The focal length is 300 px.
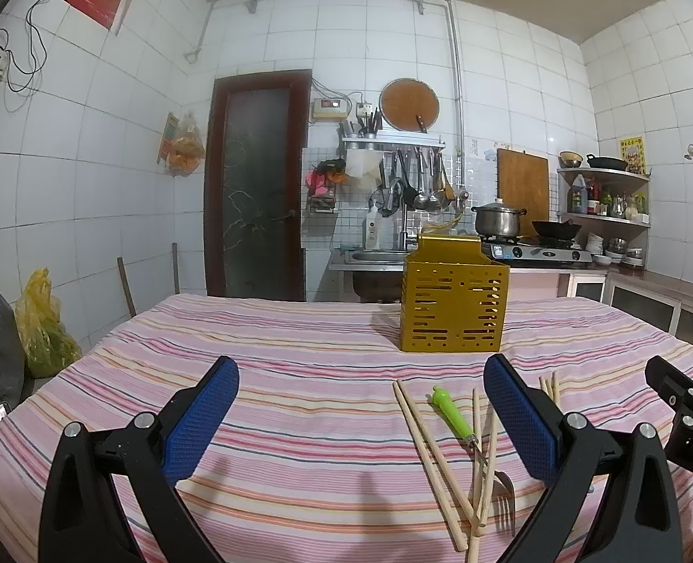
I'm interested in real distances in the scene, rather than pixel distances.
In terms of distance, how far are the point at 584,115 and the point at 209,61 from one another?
2.860m

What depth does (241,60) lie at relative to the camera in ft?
4.836

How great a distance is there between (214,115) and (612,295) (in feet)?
8.583

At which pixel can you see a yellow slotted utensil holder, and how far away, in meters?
(455, 299), 0.391 meters

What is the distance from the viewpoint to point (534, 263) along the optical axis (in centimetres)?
123.0

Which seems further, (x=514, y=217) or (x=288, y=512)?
(x=514, y=217)

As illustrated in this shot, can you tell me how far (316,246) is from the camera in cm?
173.1

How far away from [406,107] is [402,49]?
0.460 m

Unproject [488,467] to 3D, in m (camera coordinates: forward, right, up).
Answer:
(0.181, 0.110, -0.147)

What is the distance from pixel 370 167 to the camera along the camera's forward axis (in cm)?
150.8

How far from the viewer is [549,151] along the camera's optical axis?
63.09 inches

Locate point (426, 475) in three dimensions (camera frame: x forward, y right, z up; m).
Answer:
(0.186, 0.059, -0.148)

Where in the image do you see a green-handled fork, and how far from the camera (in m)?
(454, 414), 0.246 m

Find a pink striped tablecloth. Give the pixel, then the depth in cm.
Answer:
(312,450), 21.6 cm

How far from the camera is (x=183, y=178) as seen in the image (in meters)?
1.634

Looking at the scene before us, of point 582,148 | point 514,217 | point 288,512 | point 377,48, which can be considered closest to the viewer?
point 288,512

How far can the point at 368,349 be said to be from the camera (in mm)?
412

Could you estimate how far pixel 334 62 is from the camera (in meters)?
1.494

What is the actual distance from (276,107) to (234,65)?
0.480 m

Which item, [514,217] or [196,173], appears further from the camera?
[196,173]
